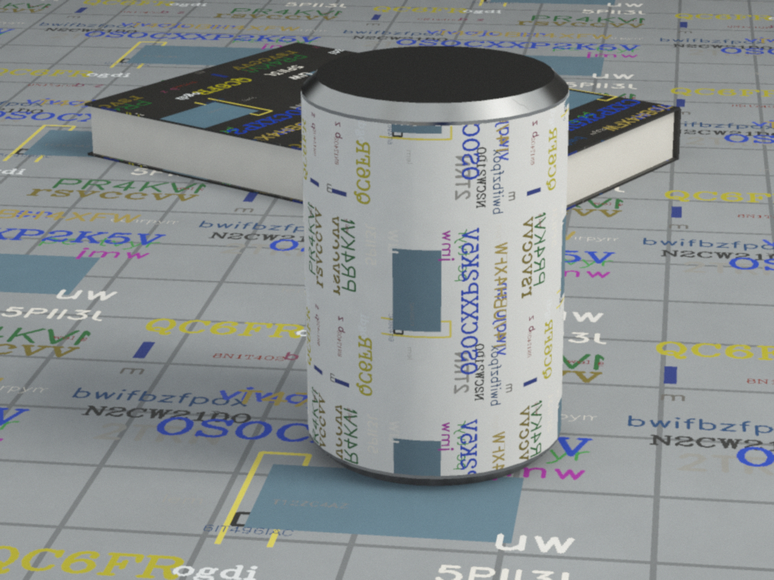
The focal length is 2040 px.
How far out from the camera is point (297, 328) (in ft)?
2.249

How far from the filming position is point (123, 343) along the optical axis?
2.211 ft

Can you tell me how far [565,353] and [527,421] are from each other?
0.319ft

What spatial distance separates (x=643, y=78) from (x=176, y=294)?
369mm

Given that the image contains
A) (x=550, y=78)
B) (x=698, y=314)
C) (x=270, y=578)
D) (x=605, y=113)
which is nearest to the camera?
(x=270, y=578)

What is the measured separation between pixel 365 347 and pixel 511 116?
7.6cm

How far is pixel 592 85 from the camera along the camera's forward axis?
3.266 feet

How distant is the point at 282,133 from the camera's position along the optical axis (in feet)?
2.723

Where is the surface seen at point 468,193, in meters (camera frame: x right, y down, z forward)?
(0.021, -0.025, 0.537)

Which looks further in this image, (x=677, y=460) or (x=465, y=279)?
(x=677, y=460)

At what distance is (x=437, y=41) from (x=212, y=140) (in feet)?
0.904

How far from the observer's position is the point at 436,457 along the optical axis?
562 millimetres

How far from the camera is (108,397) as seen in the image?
631mm

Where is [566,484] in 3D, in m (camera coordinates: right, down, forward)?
(0.050, 0.054, 0.570)

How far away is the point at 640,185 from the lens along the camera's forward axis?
838 millimetres

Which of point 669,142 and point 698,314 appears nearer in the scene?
point 698,314

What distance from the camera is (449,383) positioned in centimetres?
55.4
